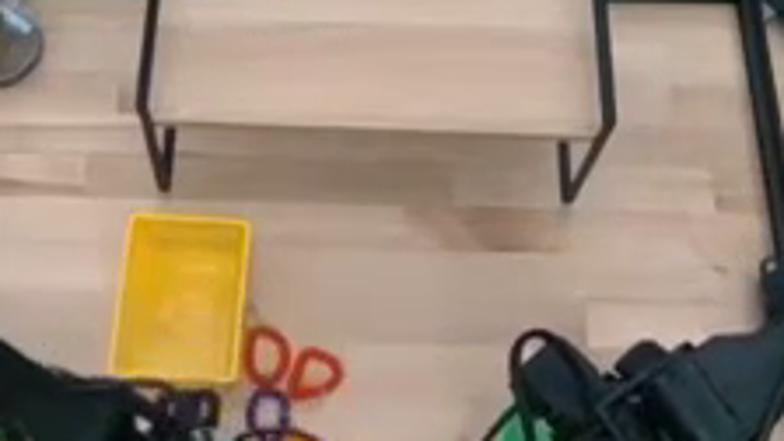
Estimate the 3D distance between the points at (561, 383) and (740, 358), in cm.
17.1
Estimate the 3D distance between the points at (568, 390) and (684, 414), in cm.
14.6
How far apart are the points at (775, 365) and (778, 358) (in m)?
0.005
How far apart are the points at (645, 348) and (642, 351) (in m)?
0.004
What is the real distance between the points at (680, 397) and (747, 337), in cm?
5.4
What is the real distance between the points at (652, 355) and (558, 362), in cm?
8.9
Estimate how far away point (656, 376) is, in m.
0.686
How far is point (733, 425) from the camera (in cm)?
66.4
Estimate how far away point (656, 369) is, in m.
0.694
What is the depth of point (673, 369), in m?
0.680
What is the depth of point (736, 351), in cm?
67.3
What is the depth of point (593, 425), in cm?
78.8
